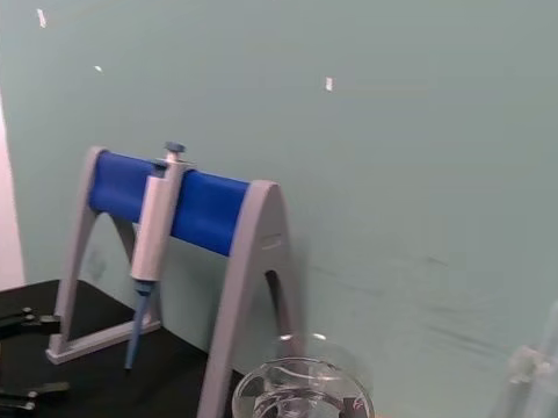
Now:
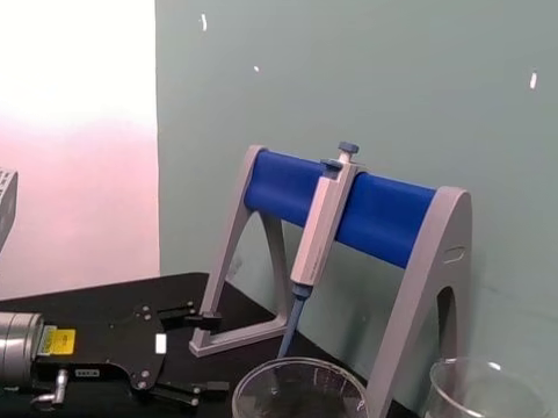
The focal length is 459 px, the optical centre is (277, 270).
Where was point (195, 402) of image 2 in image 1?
[30, 406]
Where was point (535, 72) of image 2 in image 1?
[330, 78]
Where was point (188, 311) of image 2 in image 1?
[24, 317]
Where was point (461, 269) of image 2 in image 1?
[281, 254]
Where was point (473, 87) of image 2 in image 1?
[285, 89]
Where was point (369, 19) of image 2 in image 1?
[195, 23]
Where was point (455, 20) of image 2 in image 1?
[265, 28]
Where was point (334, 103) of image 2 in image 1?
[173, 104]
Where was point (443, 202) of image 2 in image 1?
[256, 194]
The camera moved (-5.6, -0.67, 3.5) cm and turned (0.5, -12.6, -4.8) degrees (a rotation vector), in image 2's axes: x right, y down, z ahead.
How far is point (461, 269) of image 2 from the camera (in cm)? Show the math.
Same point in image 1: (281, 254)
Lens distortion: small
Corrected for the turn = (281, 254) rotated by (-0.5, 12.6, 4.8) degrees = (385, 262)
Shift in x = 385 - 461 = -76 px
Pixels from centre = 385 - 277 = 108 px
Depth = (focal length · move right - pixels from centre · move ahead) / shift = (459 · (-5.6) - 108 · 3.5) / (-76) = (-2570.4 - 378) / (-76) = -2948.4 / (-76) = 38.8 cm
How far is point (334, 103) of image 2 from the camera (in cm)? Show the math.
Same point in image 1: (173, 104)
Lens distortion: small
Corrected for the turn = (173, 104) rotated by (-0.5, 12.6, 4.8) degrees = (289, 108)
Shift in x = 289 - 334 = -45 px
Pixels from centre = 289 - 277 = 12 px
Depth = (focal length · move right - pixels from centre · move ahead) / shift = (459 · (-5.6) - 12 · 3.5) / (-45) = (-2570.4 - 42) / (-45) = -2612.4 / (-45) = 58.1 cm
